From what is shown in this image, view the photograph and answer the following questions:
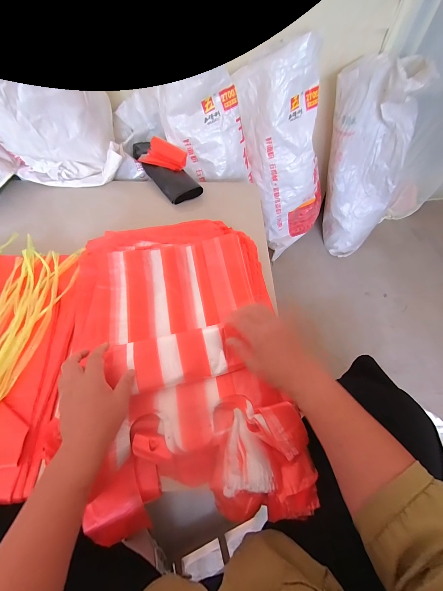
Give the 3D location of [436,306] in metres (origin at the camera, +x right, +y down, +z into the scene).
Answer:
(1.004, 0.050, 1.120)

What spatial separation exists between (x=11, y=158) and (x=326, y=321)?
4.189 feet

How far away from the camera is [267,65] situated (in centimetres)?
70.6

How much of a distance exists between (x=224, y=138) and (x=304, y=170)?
33.5 cm

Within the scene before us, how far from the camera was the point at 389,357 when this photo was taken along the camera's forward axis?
961mm

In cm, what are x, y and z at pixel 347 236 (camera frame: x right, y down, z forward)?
(58.8, -27.3, 112.0)

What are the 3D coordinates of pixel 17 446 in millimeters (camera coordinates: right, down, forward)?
(-331, 246, 390)

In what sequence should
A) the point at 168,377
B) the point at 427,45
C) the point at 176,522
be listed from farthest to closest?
the point at 427,45 > the point at 176,522 > the point at 168,377

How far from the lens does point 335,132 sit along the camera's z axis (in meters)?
0.92

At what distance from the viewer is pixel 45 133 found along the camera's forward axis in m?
0.64

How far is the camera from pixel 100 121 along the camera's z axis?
74.6 cm

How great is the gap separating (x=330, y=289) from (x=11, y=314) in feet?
3.62

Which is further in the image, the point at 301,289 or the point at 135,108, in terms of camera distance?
the point at 301,289

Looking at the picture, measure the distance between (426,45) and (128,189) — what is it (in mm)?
1274

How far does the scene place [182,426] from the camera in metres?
0.38

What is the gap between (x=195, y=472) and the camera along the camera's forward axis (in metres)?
0.40

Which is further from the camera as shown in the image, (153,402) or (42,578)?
(153,402)

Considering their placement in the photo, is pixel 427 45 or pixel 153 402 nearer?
pixel 153 402

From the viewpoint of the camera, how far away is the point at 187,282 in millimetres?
521

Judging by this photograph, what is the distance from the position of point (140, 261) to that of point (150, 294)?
0.08m

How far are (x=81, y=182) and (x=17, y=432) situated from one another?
68.3cm

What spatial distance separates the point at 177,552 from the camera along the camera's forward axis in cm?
62.7

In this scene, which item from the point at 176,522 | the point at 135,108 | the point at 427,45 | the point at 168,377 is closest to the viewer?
the point at 168,377
